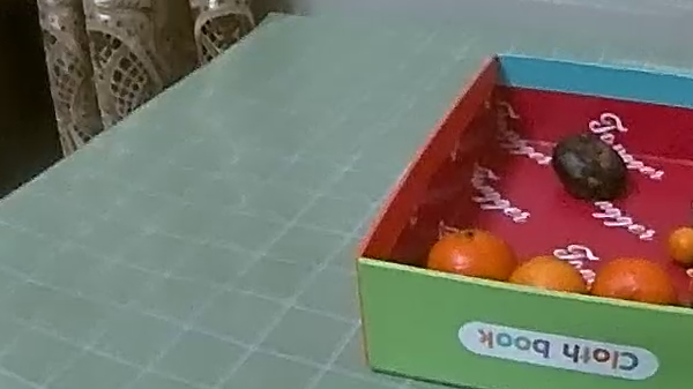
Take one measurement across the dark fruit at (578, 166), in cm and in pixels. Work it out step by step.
Actual size ≈ 4.1 cm
Endpoints: (553, 166), (625, 166)
Size in the image = 625 − 553 = 72 px
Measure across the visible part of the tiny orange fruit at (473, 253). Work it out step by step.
Actual size ≈ 3.8 cm
Endpoints: (432, 246), (515, 260)
Size in the image = √((515 − 432)² + (260 − 246)²) = 84 px
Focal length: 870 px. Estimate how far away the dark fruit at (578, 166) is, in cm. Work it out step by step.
Distance = focal length × actual size / size in the image = 870 × 4.1 / 72 = 49.5 cm
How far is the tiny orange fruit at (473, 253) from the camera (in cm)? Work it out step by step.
Distance = focal length × actual size / size in the image = 870 × 3.8 / 84 = 39.4 cm
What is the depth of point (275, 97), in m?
0.624
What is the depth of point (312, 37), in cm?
74.1
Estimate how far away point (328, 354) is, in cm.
37.3
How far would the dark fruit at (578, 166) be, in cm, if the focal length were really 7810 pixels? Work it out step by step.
Distance = focal length × actual size / size in the image = 7810 × 4.1 / 72 = 444.7 cm
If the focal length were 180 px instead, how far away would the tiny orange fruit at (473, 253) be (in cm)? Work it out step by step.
Distance = focal length × actual size / size in the image = 180 × 3.8 / 84 = 8.1 cm
